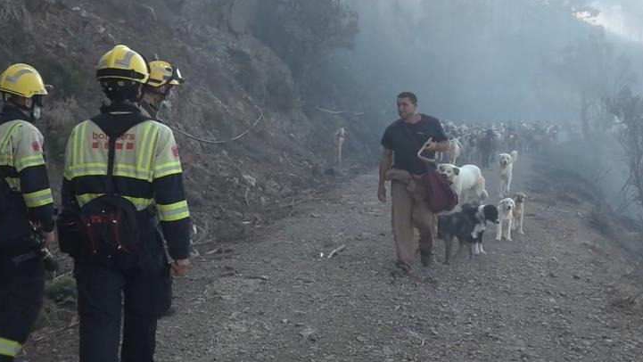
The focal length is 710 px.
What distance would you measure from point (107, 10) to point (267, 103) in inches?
285

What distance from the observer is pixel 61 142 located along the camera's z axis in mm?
10432

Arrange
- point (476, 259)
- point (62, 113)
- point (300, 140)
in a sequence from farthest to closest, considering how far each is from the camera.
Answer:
point (300, 140), point (62, 113), point (476, 259)

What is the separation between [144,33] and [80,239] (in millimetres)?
15428

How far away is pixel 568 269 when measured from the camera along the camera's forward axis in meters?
9.23

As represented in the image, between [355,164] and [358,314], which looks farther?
[355,164]

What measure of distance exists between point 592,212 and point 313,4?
52.1 feet

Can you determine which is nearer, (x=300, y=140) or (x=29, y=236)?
(x=29, y=236)

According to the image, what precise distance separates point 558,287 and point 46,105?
27.0 ft

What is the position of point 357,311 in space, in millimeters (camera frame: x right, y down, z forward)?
(341, 1250, 6759)

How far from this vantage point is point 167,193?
11.7 ft

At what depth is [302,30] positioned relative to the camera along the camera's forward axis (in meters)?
28.2

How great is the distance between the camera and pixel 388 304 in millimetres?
6950

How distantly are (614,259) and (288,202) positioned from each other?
6.04 meters

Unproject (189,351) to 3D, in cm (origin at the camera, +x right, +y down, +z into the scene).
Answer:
(-106, 137, 566)

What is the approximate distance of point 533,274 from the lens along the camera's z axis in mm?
8677

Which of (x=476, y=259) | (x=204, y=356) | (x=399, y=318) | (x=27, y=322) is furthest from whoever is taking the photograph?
(x=476, y=259)

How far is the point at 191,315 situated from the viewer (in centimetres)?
656

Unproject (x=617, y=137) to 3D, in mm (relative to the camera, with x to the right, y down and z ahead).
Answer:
(14666, -2144, 35084)

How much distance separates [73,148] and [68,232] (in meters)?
0.43

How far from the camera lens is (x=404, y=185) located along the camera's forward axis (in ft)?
25.1

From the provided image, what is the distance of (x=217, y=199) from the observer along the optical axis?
12.3 m
